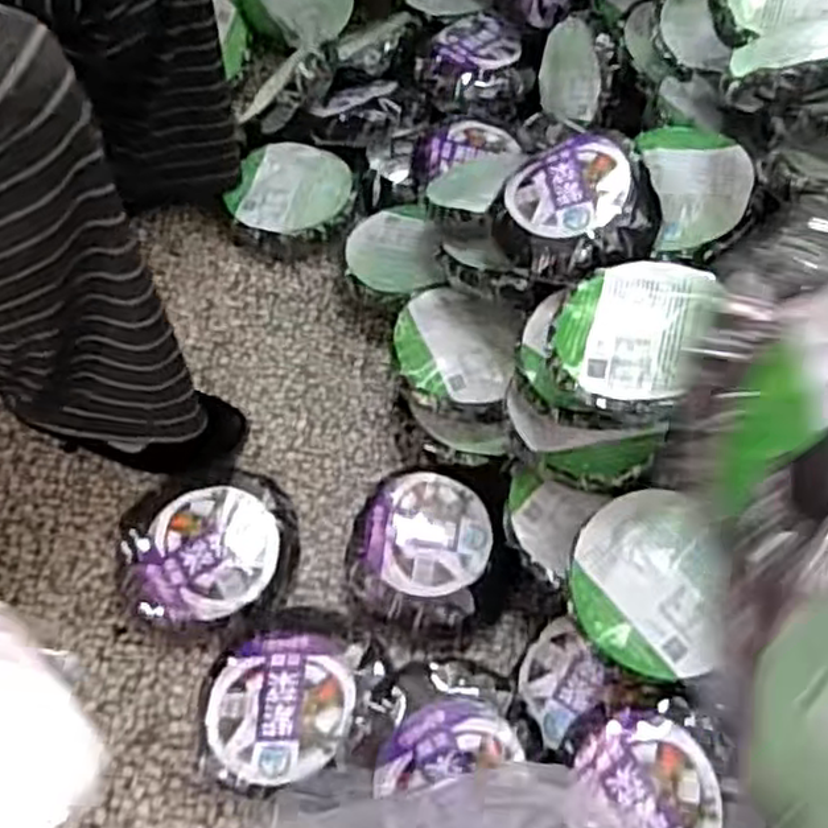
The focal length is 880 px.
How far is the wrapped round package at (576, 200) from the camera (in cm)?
85.3
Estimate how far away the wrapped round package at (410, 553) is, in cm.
83.9
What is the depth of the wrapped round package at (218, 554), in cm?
82.6
